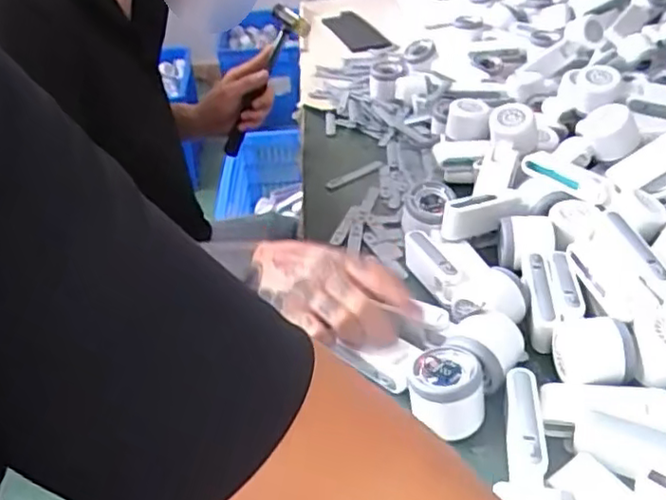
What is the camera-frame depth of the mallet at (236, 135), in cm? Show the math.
Edges: (287, 7), (235, 157)
Physical size across the line of sight ≈ 23.7 cm
Apparent size = √((287 - 235)² + (157 - 7)²) = 159 px
Focal length ≈ 650 px
Depth = focal length × physical size / apparent size = 650 × 23.7 / 159 = 96.9 cm
